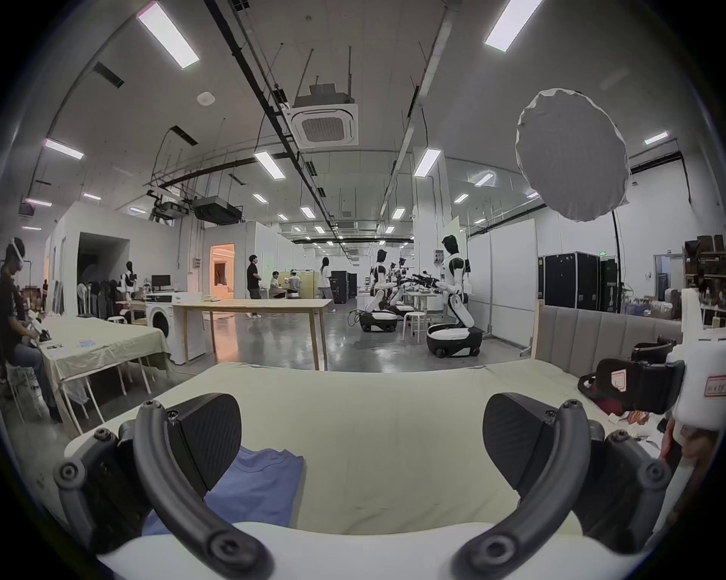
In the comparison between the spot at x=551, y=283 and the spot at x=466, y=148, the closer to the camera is the spot at x=551, y=283.
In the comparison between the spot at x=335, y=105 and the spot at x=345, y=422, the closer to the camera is the spot at x=345, y=422.
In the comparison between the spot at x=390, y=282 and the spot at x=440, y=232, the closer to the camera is the spot at x=390, y=282.
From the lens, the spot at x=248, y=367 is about 1.11 m away.
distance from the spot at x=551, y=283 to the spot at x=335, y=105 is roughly 4.88 m
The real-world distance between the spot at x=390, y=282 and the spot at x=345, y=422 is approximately 3.50 m.
